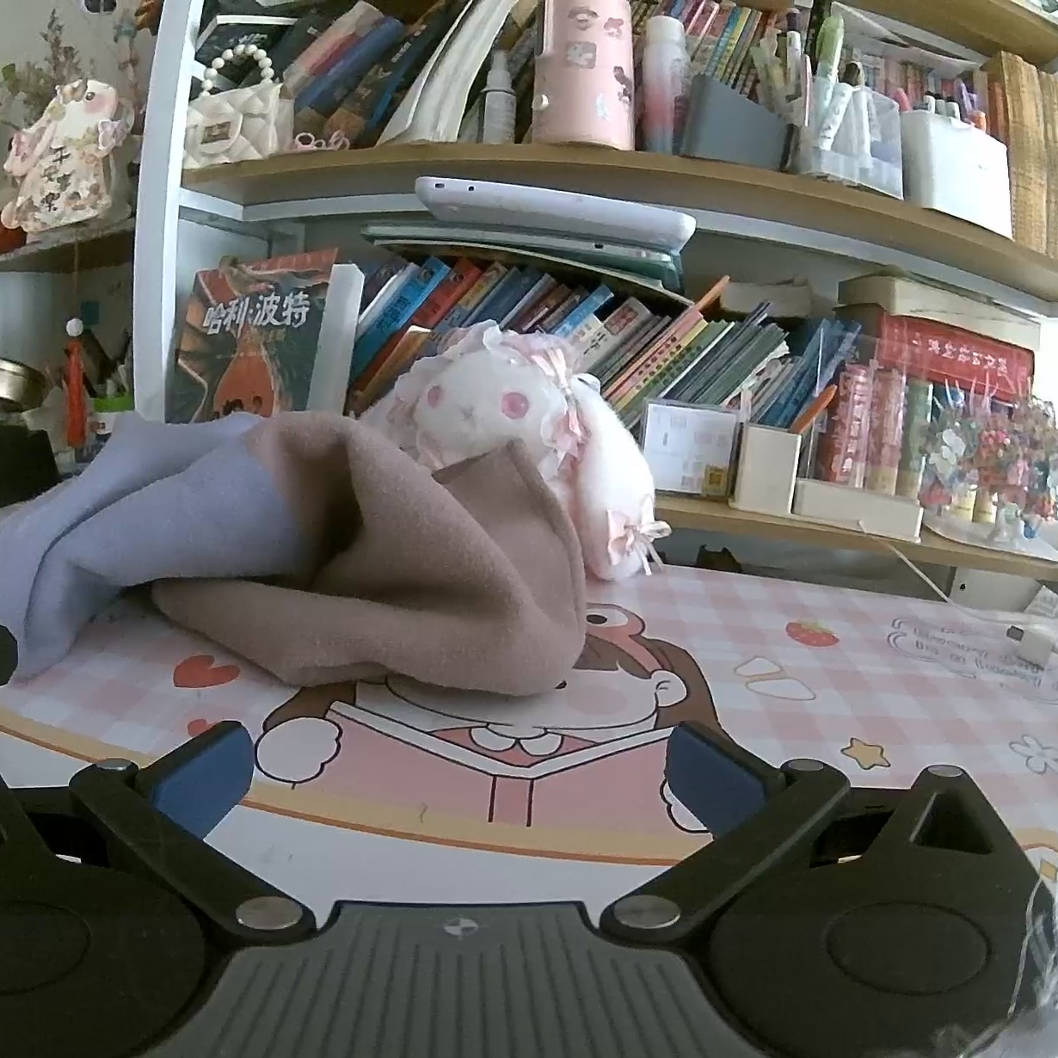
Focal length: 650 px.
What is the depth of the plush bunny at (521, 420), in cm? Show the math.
Real size ~ 19.3 cm
Endpoints: (424, 358), (653, 505)
Apparent size = sqrt((653 - 424)**2 + (505 - 358)**2) = 272 px
Depth = focal length * real size / apparent size = 650 * 19.3 / 272 = 46.1 cm
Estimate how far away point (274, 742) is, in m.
0.251
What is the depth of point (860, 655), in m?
0.344
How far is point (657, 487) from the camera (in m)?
0.540
